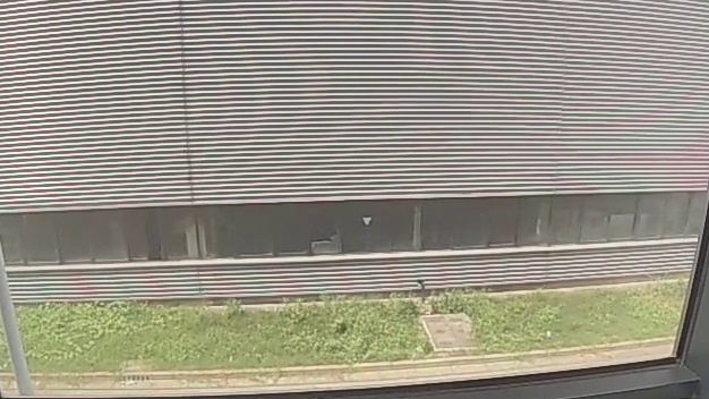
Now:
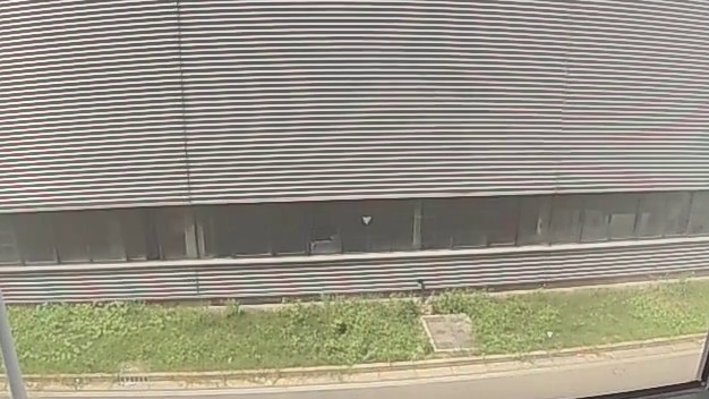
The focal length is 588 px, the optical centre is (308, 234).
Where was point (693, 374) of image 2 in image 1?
[669, 352]
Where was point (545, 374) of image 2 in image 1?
[528, 348]
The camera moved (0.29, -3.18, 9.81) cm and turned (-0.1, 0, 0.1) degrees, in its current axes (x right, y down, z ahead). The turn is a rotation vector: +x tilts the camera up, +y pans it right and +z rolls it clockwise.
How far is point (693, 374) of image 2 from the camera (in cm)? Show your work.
Same point in image 1: (669, 352)
Lens distortion: too large to triangulate
Depth by eye: about 103.6 cm
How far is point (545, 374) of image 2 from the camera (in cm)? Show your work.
Same point in image 1: (528, 348)
Lens distortion: too large to triangulate
Depth by eye: about 100.0 cm
